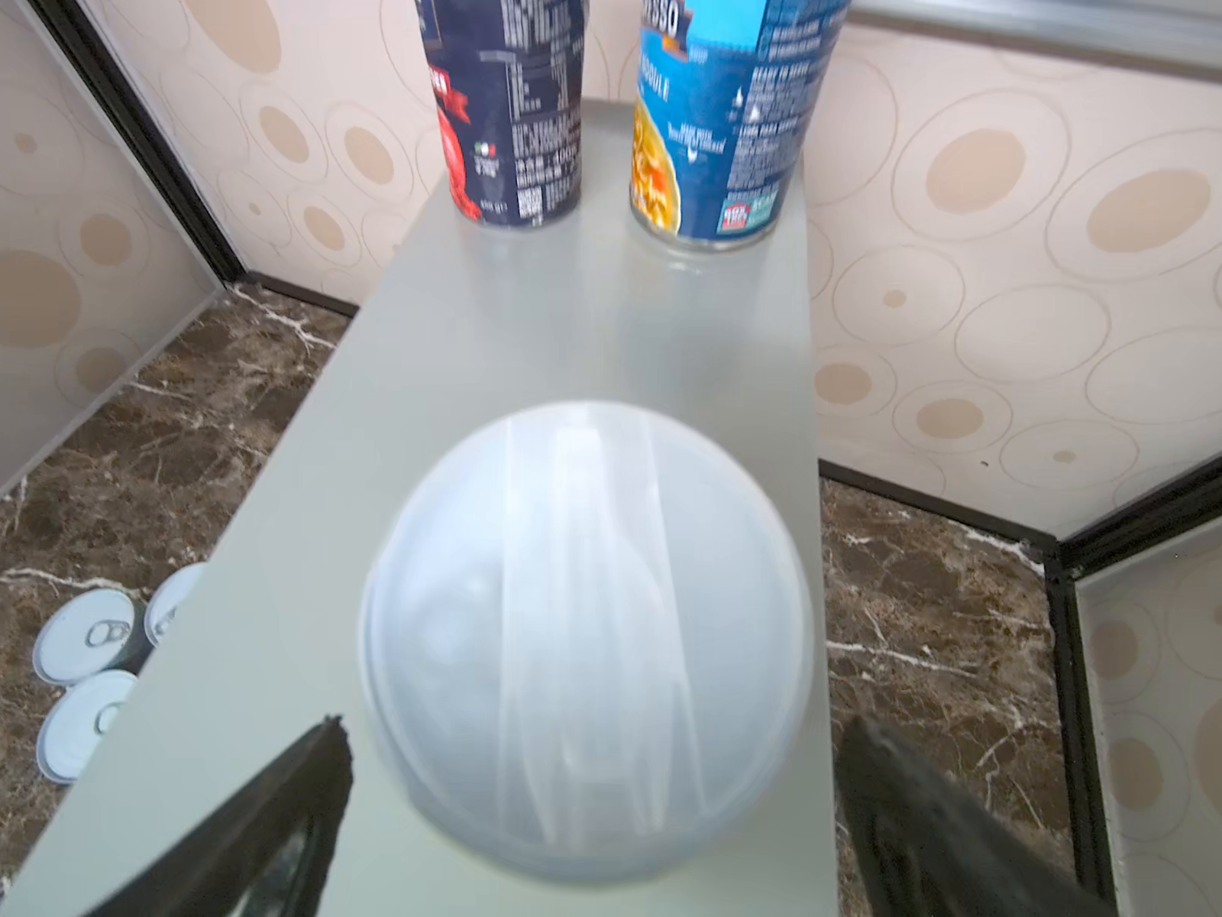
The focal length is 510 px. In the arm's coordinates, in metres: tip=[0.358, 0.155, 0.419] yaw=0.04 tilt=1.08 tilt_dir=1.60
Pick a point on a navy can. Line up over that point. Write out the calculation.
Navy can: at (731, 68)
Spot straight below the gripper: (588, 776)
Offset right in the picture ≈ 0.055 m
Offset up in the picture ≈ 0.214 m
Picture right, in the arm's axes = (cos(yaw), sin(yaw)) = (cos(0.04), sin(0.04)) = (0.999, 0.040)
Picture up, in the arm's axes = (-sin(yaw), cos(yaw)) = (-0.040, 0.999)
Move = offset right * picture right + offset up * picture up = 0.055 * (0.999, 0.040) + 0.214 * (-0.040, 0.999) = (0.046, 0.216) m
Goal = tip + move = (0.358, 0.155) + (0.046, 0.216) = (0.404, 0.371) m
Length of the move = sqrt(0.046^2 + 0.216^2) = 0.221 m
Already lined up (within 0.02 m)? 0.221 >= 0.02, so no
